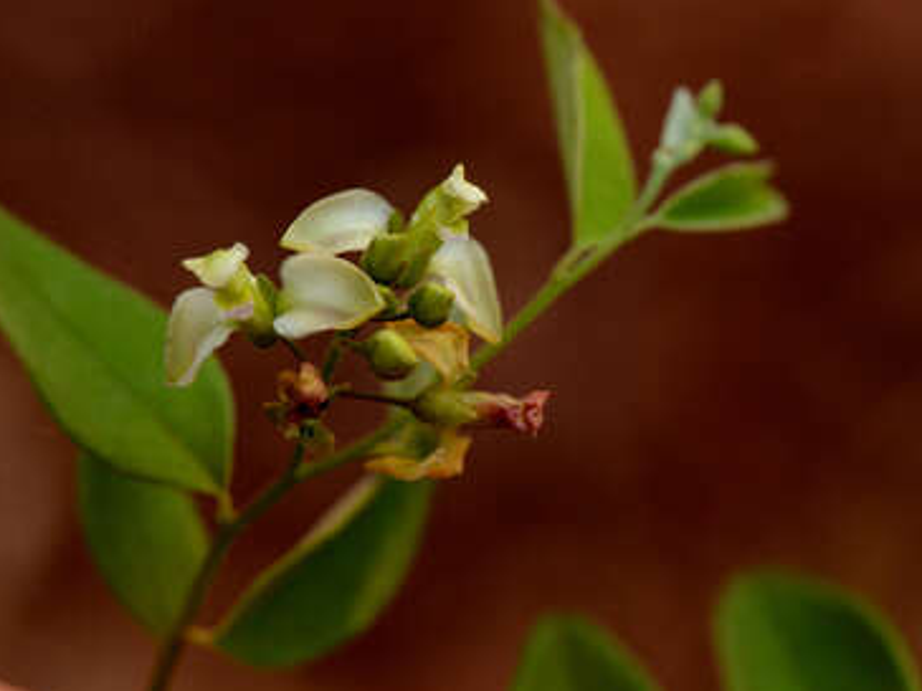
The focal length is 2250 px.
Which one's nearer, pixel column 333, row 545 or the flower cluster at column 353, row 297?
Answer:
The flower cluster at column 353, row 297
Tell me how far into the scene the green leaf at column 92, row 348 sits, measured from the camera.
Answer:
4.9 inches
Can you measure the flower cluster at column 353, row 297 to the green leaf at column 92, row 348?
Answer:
0.8 inches
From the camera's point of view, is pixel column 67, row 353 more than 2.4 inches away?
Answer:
Yes
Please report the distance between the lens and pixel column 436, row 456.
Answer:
4.4 inches
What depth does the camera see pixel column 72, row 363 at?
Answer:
4.8 inches
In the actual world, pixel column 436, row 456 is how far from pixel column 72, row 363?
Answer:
0.9 inches
